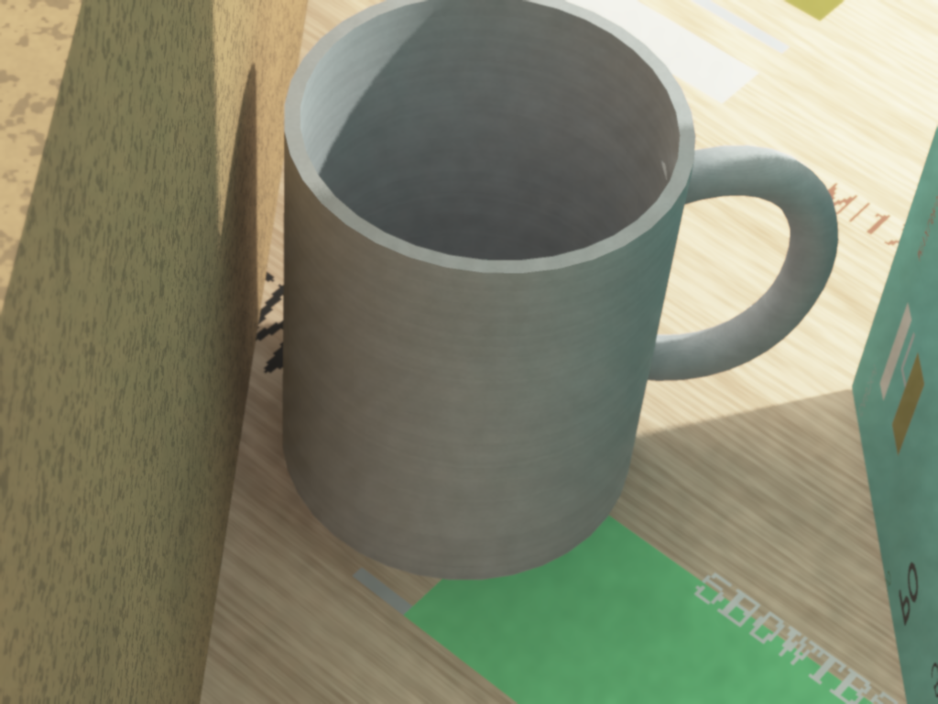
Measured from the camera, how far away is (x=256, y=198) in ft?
1.470

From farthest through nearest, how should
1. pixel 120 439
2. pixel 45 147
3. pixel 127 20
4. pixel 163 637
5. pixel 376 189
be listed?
pixel 376 189 → pixel 163 637 → pixel 120 439 → pixel 127 20 → pixel 45 147

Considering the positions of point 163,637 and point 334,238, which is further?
point 334,238

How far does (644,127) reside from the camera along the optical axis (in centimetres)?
41.7

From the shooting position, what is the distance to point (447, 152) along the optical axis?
1.471 feet

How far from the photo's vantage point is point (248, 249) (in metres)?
0.441

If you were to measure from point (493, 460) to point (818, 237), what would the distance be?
80 millimetres

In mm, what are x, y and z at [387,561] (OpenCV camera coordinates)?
(-17, 43, 440)

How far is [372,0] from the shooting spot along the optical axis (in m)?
0.557

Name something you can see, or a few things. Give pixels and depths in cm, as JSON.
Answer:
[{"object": "mug", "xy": [498, 358], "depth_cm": 38.7}]

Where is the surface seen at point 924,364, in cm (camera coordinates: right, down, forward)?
(9.1, 0.2, 42.3)

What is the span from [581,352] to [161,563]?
9.7 centimetres

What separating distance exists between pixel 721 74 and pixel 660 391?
0.109m

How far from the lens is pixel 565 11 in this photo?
415 millimetres

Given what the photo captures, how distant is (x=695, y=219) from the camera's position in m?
0.514

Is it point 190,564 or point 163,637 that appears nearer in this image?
point 163,637

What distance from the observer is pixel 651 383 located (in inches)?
18.86

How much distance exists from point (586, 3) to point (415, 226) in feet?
0.414
